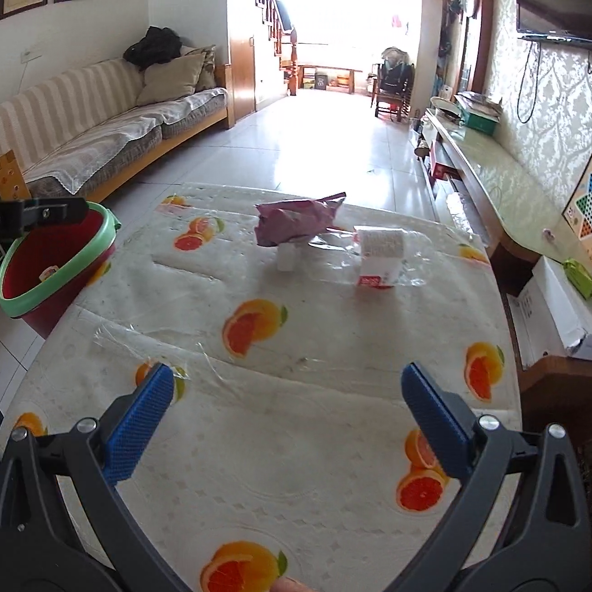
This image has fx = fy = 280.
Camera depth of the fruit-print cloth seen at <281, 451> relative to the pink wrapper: closer.
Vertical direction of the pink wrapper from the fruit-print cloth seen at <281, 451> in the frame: up
